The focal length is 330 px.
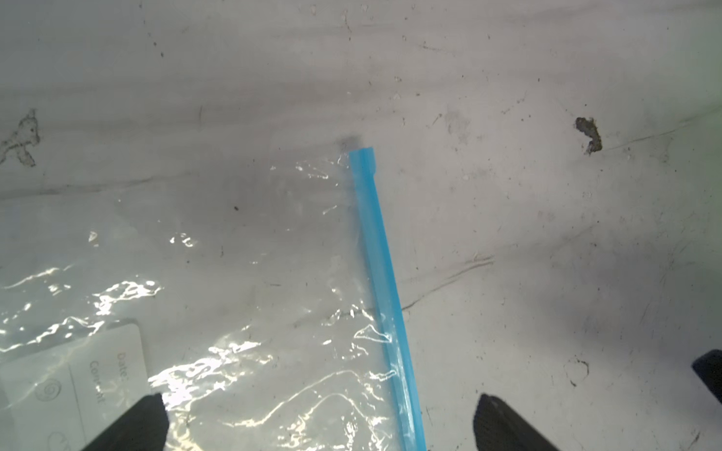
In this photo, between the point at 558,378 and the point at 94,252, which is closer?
the point at 94,252

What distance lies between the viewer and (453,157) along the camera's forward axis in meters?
0.228

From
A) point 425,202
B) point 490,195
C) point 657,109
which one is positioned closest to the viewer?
point 425,202

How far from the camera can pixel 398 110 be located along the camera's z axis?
21.4 centimetres

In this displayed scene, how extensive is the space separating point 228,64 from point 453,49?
0.488 ft

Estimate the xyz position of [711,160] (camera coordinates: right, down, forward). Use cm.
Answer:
(31.0, -5.4, 33.3)

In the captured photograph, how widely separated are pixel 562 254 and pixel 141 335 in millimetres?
280

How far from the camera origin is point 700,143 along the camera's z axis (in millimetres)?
329

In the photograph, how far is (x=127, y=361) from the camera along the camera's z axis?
15.0 centimetres

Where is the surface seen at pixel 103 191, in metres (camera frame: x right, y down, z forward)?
(-0.128, -0.016, 0.150)

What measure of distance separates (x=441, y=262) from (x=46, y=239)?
0.710 feet

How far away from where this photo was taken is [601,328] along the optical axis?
27.2cm

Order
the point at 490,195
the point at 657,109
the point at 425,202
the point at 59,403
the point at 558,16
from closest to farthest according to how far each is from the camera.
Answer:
1. the point at 59,403
2. the point at 425,202
3. the point at 490,195
4. the point at 558,16
5. the point at 657,109

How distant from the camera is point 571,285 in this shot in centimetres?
26.2

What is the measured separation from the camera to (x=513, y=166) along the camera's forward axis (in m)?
0.247

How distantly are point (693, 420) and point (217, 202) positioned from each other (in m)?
0.411

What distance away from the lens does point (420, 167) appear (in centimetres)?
21.8

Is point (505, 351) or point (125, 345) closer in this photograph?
point (125, 345)

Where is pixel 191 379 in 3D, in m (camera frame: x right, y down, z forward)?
(-0.088, 0.075, 0.161)

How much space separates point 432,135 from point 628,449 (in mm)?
273

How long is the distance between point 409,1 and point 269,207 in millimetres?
157

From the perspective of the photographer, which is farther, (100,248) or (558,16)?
(558,16)

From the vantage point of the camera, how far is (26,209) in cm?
13.7
